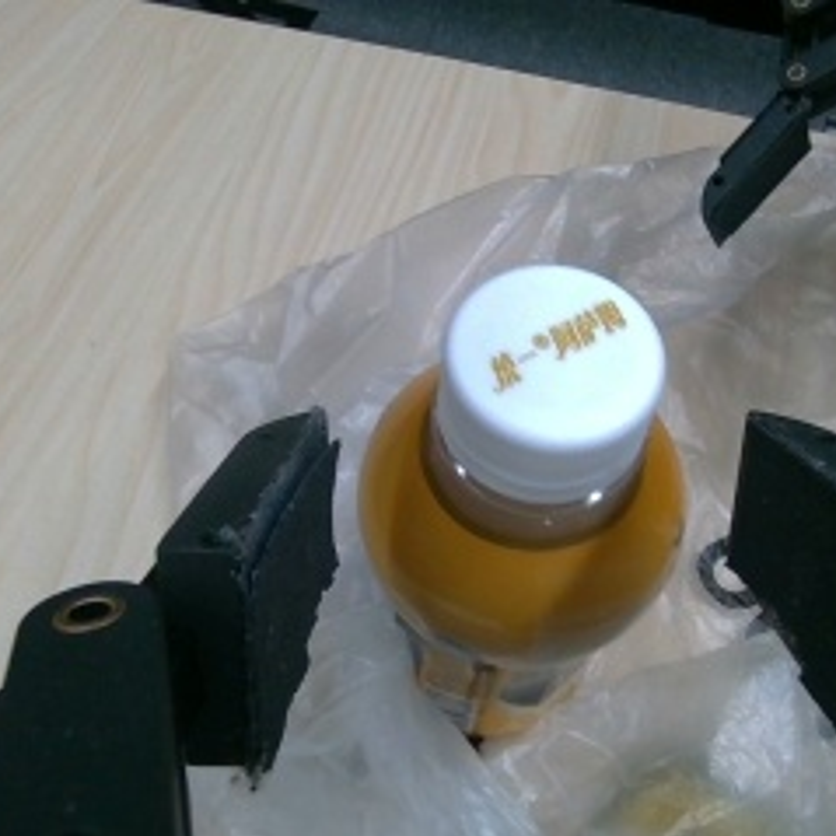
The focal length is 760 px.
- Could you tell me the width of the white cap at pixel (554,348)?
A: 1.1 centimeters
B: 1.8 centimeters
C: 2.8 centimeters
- C
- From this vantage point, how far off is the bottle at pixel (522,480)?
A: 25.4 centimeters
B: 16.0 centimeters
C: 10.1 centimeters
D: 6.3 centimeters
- C
